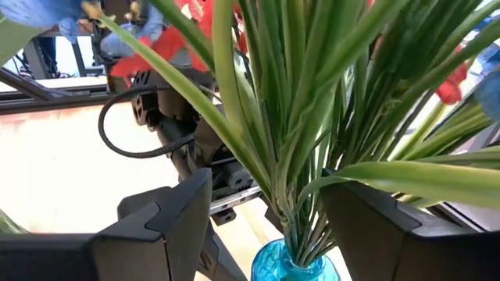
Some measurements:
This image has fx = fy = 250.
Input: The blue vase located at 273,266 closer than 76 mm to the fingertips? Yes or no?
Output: No.
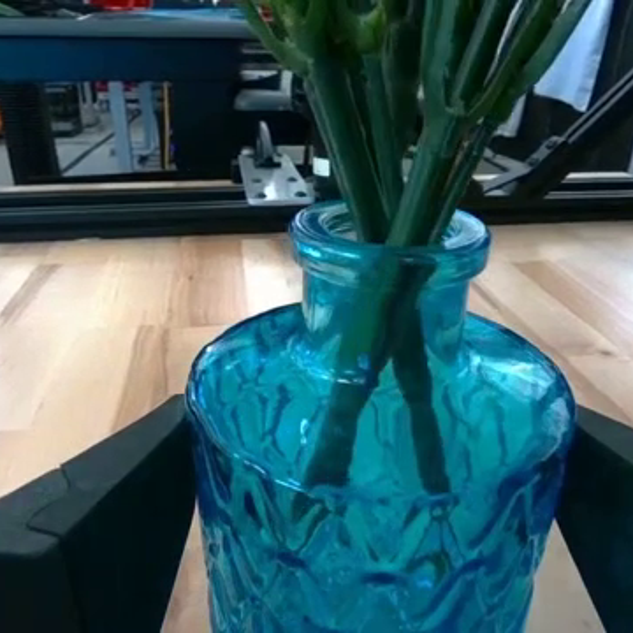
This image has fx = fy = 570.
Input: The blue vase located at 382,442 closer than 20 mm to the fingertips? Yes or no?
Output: No.
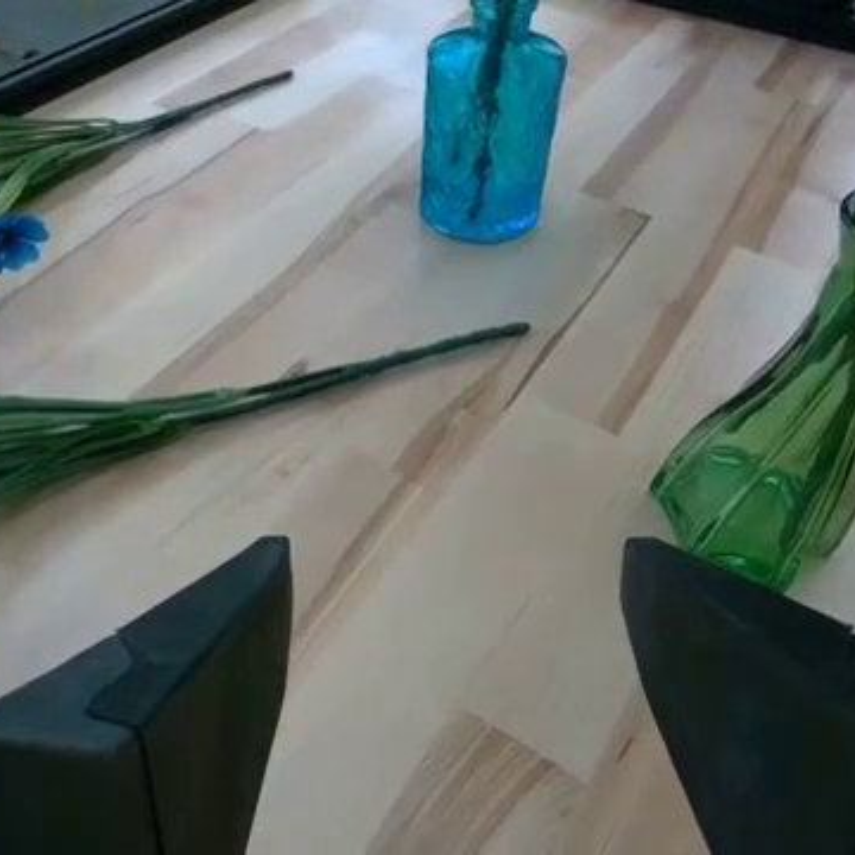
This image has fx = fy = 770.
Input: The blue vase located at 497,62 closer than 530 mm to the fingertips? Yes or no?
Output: Yes.
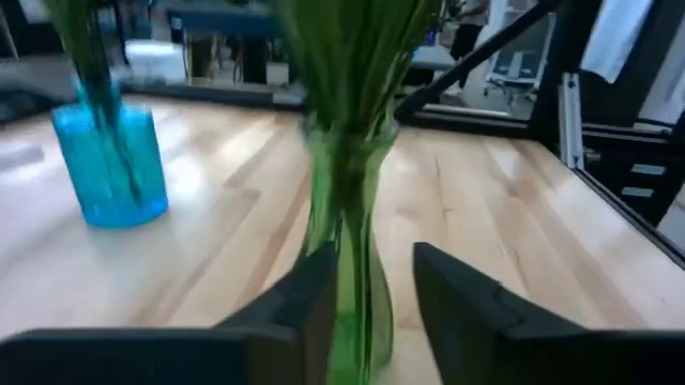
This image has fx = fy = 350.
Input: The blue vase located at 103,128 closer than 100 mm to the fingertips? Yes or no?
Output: No.
